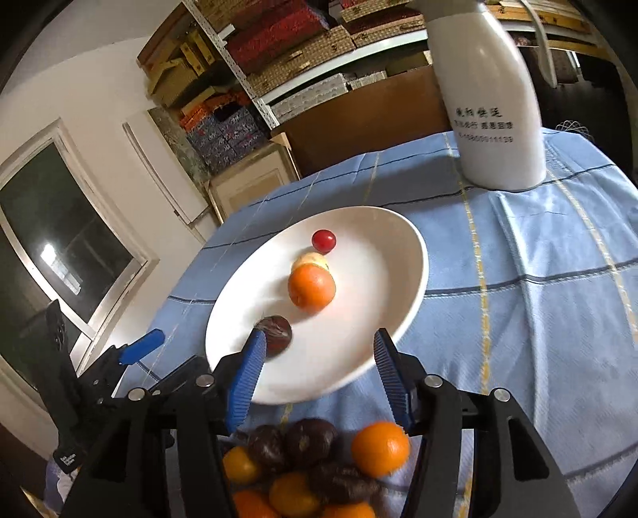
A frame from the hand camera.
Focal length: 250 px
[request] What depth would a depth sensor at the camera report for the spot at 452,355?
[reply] 0.158 m.
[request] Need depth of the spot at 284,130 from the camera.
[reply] 1.069 m.
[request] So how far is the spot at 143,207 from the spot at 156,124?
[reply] 0.558 m.
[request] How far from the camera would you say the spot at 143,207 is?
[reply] 1.096 m.
